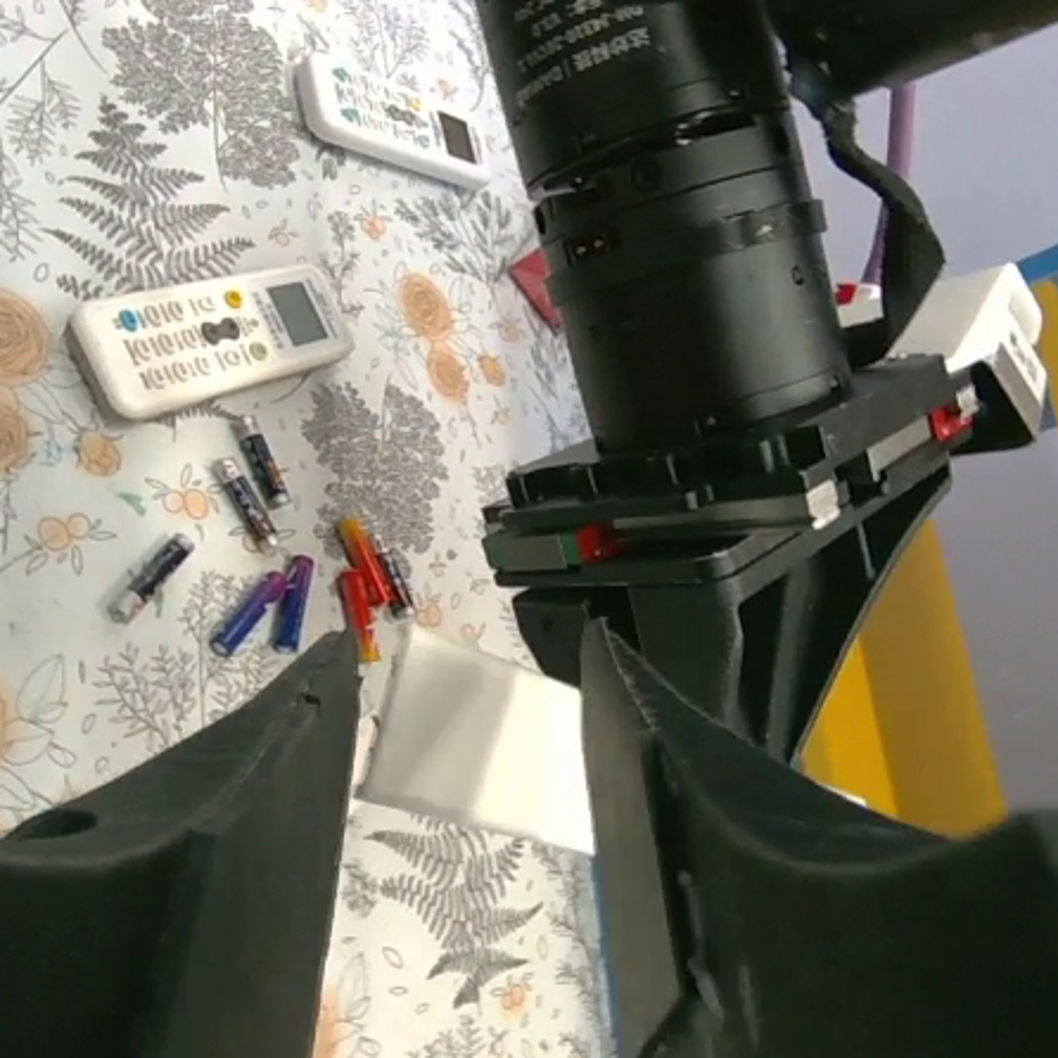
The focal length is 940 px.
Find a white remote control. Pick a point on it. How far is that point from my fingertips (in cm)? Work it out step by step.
Where the fingertips would meet: pixel (469, 650), depth ≈ 14.9 cm
White remote control: pixel (162, 352), depth ≈ 37.2 cm
Forward = object depth − fingertip depth = 37.2 − 14.9 = 22.3 cm
Right of the fingertips ≈ -12.5 cm
Down from the fingertips ≈ -9.0 cm
Straight-line distance = √(forward² + right² + down²) = √(22.3² + (-12.5)² + (-9.0)²) = 27.1 cm
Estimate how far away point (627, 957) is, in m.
0.108
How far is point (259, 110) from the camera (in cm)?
48.1
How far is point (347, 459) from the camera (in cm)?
45.4
